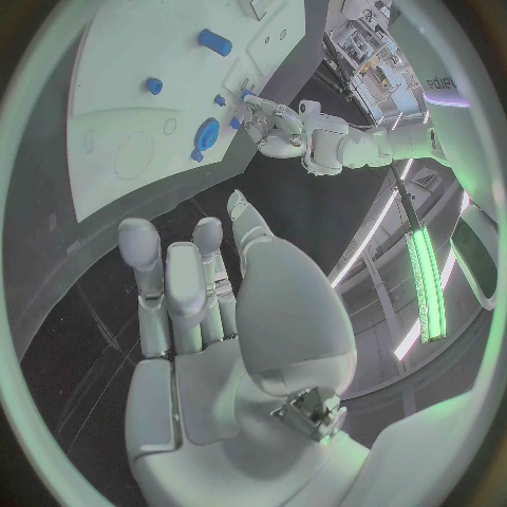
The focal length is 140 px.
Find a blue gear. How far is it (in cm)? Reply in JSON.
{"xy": [206, 136], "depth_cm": 23.7}
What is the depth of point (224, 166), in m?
0.488
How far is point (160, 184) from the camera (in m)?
0.241
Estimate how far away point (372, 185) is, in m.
0.921
